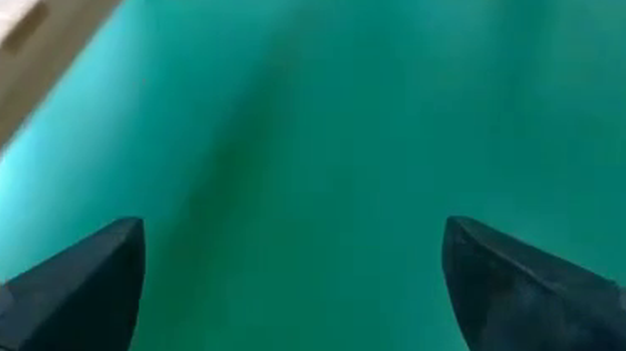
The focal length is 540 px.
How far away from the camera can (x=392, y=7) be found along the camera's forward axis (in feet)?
1.193

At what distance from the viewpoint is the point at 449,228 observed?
0.106 m

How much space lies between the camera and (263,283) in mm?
255

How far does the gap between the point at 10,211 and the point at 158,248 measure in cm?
10.5

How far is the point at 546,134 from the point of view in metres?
0.284

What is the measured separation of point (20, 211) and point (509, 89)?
0.939ft

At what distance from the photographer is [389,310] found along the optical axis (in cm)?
23.9

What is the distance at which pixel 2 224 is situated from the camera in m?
0.298

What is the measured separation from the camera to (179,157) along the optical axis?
31.0 cm

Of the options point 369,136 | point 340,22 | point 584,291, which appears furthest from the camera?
point 340,22

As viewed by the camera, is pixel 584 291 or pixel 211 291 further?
pixel 211 291

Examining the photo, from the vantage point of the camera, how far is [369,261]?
0.254m

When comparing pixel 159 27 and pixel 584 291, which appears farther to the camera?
pixel 159 27

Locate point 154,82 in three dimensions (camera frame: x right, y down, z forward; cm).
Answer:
(-10.7, -6.3, 35.5)

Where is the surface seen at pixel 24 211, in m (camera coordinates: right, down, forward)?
(-0.170, 0.022, 0.302)

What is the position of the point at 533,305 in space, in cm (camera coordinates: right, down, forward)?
(3.1, 1.8, 8.2)

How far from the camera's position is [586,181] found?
0.265 m

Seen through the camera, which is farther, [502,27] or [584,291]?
[502,27]

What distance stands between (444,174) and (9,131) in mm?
210

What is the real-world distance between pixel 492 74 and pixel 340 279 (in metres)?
0.150

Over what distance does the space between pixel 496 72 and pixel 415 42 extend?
5.3cm

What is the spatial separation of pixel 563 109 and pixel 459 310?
0.223 meters

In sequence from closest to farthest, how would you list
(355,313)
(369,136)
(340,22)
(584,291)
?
(584,291)
(355,313)
(369,136)
(340,22)
